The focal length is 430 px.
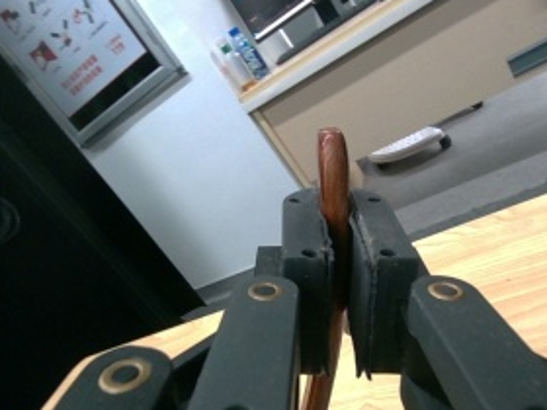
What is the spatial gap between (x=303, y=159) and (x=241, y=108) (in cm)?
29.2

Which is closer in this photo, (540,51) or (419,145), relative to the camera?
(540,51)

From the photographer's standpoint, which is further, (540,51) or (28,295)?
(28,295)

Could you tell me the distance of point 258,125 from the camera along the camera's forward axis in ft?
5.031

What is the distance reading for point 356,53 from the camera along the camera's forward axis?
1321 millimetres

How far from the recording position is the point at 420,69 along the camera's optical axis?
1294mm

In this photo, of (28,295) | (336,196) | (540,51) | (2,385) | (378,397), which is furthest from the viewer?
(28,295)

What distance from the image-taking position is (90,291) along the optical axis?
1679mm

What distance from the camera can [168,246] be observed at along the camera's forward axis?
1938 millimetres

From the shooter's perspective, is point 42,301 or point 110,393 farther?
point 42,301

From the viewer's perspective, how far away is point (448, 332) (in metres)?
0.060

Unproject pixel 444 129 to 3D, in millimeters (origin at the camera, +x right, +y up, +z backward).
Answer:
(823, 361, -1986)

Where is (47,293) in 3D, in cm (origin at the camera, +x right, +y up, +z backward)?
(-80.7, -31.9, -157.0)

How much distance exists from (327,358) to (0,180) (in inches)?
68.38

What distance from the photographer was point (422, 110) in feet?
4.470

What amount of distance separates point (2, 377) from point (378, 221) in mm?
1663

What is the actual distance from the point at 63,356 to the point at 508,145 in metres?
1.798

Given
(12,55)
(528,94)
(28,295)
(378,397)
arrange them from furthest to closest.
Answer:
1. (528,94)
2. (12,55)
3. (28,295)
4. (378,397)

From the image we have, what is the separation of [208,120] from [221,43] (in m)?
0.281

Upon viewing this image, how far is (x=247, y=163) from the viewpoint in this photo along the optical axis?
1.643 metres

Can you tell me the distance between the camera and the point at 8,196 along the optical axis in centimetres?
155.3

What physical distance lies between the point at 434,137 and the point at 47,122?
152.2cm

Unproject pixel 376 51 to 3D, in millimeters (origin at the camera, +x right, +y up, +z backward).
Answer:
(323, 480, -1300)
